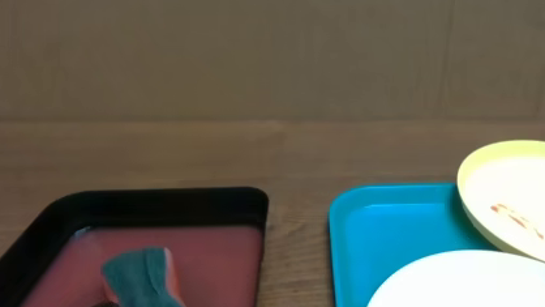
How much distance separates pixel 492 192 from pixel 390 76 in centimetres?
24.6

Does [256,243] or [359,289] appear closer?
[359,289]

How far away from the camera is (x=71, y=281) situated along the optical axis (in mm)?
351

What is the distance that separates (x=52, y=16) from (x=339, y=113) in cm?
40.2

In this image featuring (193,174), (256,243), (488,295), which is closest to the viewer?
(488,295)

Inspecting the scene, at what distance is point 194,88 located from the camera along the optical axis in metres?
0.626

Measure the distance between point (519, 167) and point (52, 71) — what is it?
0.620 meters

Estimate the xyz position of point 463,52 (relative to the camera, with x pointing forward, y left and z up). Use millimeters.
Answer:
(555, -260, 138)

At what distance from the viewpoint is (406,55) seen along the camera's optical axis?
22.28 inches

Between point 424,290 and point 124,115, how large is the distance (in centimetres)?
51.3

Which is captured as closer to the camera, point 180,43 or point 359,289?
point 359,289

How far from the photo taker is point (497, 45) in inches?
21.39

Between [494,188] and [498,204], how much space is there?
24 mm

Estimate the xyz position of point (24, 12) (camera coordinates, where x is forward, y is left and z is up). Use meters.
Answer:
(0.611, 0.321, 0.183)

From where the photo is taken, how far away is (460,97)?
58.1 cm

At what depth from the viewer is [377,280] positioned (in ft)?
1.053

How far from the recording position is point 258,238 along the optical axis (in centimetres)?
37.8

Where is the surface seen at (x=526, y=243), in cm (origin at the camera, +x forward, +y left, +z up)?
(32.9, -21.4, -7.6)

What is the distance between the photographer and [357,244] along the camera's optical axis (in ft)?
1.181

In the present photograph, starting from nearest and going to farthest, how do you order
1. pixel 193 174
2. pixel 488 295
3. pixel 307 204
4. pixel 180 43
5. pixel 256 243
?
pixel 488 295 < pixel 256 243 < pixel 307 204 < pixel 193 174 < pixel 180 43

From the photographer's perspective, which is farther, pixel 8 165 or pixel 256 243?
pixel 8 165

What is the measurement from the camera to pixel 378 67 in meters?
0.578

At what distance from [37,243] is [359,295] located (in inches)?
10.05
